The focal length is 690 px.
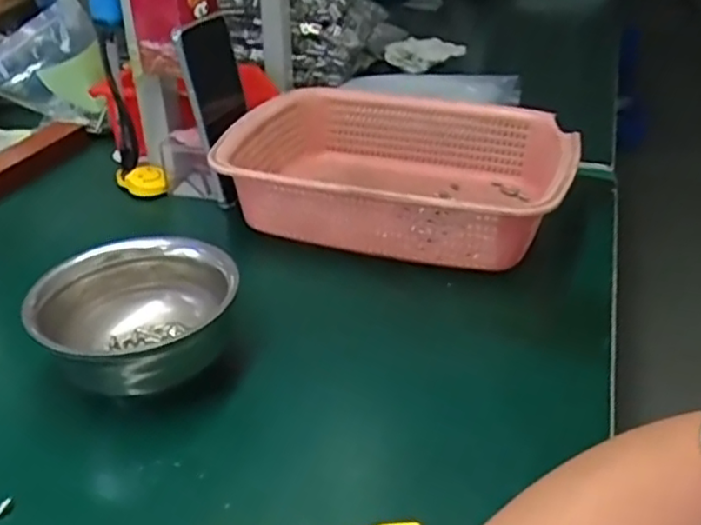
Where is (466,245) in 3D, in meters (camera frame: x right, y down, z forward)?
(0.090, -0.013, 0.534)

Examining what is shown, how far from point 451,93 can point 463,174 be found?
236mm

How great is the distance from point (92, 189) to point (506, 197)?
1.533 feet

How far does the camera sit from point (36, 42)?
740 millimetres

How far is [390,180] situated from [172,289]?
1.052 feet

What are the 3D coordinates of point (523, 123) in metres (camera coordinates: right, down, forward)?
(0.166, -0.133, 0.660)

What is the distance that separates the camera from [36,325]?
1.304 ft

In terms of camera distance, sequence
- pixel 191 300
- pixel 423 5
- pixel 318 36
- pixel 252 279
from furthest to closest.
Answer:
pixel 423 5 → pixel 318 36 → pixel 252 279 → pixel 191 300

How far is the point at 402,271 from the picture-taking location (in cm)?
56.6

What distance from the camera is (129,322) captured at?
0.467 m

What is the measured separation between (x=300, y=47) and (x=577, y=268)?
544mm

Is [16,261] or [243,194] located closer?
[243,194]

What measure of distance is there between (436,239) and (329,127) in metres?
0.227

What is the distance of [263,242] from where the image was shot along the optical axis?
0.598m

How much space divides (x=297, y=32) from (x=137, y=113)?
12.09 inches

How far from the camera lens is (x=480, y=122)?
0.669 m

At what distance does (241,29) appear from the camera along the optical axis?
944 millimetres

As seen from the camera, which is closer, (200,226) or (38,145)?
(200,226)

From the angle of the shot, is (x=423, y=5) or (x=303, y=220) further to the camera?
(x=423, y=5)

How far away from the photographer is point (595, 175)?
708mm

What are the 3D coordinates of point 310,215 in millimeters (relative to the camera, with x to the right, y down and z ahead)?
(-32, -38, 555)

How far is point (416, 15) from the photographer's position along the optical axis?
66.81 inches

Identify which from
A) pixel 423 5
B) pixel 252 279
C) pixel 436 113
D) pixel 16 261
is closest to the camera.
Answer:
pixel 252 279
